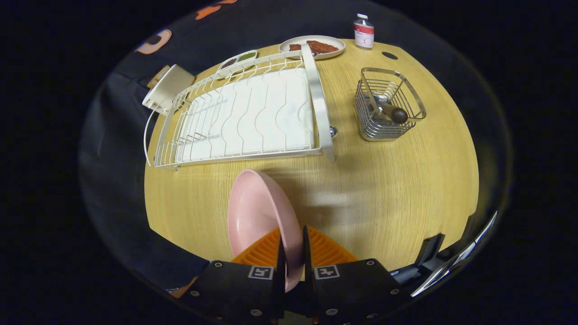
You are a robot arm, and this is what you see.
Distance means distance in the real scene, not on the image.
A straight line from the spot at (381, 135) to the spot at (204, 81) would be 41 centimetres long.
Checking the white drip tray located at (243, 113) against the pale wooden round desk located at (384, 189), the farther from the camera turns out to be the white drip tray.
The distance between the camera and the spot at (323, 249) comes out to 9 centimetres.
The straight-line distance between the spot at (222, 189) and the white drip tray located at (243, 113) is 18 centimetres.
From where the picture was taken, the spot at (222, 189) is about 26 centimetres away.
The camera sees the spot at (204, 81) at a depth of 26 centimetres.
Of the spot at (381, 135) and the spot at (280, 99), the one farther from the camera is the spot at (280, 99).
